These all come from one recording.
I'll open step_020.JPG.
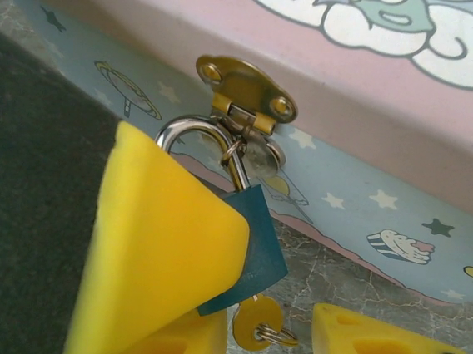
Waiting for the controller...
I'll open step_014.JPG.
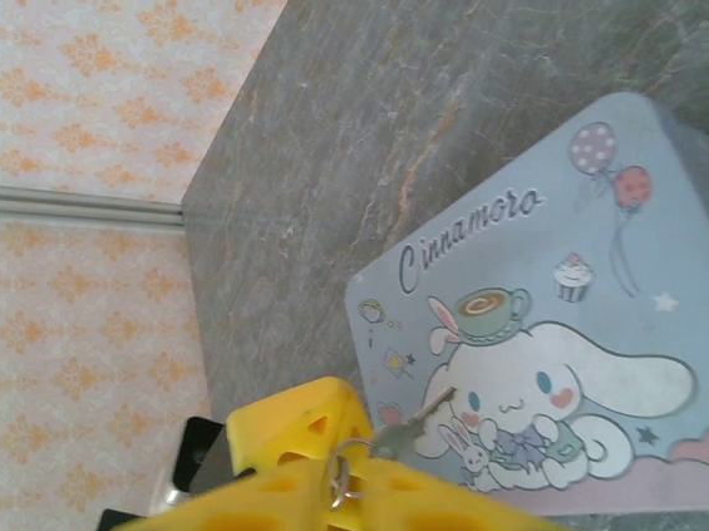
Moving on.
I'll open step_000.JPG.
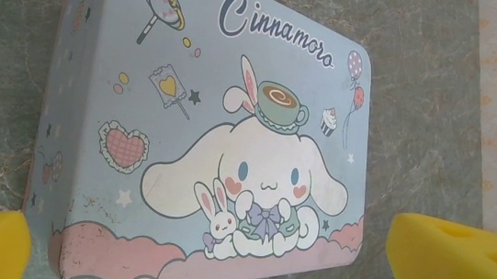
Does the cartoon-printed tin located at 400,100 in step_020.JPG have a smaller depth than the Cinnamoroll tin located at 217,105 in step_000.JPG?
Yep.
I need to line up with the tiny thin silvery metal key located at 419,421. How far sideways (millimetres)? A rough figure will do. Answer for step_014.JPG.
36 mm to the right.
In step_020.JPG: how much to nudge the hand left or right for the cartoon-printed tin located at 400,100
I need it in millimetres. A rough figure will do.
22 mm to the right.
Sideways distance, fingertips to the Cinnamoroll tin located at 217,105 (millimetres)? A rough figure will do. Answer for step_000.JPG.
4 mm to the right.
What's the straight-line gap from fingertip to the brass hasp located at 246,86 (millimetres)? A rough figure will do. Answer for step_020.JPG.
64 mm.
